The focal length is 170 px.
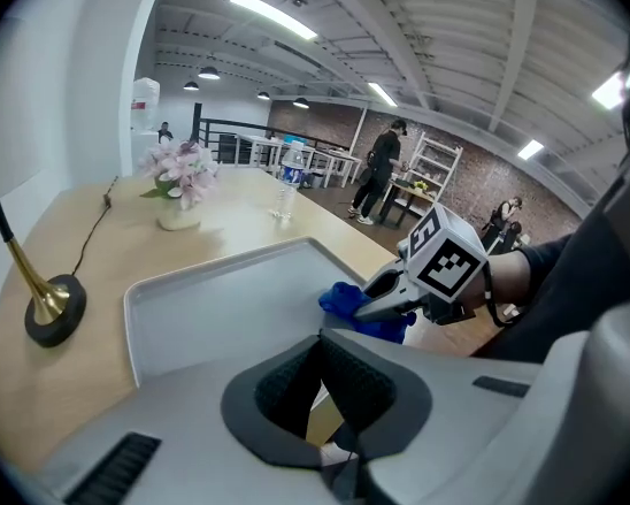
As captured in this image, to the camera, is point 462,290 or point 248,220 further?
point 248,220

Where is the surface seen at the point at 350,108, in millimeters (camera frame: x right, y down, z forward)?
(1079, -4464, 4357)

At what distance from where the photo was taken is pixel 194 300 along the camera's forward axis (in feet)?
0.76

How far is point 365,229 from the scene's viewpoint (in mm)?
2542

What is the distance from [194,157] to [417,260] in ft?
1.39

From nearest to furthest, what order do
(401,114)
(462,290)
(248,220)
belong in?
(462,290)
(248,220)
(401,114)

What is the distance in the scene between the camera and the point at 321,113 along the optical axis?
4897mm

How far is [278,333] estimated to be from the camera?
23.6 cm

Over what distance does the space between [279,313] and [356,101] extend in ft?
20.30

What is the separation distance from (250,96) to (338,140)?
348.7 centimetres

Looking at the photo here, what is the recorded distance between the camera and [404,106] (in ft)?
10.67

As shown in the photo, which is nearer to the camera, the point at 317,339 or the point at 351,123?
the point at 317,339

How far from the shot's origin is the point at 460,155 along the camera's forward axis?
3.03m

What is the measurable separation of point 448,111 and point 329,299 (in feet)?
17.55

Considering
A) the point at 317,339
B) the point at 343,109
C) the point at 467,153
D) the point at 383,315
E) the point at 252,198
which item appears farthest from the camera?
the point at 343,109

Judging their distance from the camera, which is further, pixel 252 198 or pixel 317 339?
pixel 252 198

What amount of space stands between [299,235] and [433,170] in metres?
4.70

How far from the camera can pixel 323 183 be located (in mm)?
3731

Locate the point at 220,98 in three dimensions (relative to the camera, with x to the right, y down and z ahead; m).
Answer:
(-2.936, -4.677, 3.802)

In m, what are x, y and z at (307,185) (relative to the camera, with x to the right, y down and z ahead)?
(-0.158, -1.381, 3.433)

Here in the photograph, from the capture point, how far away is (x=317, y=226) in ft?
1.81

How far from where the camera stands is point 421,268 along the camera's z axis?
16.1 centimetres

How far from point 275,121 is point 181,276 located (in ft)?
24.08
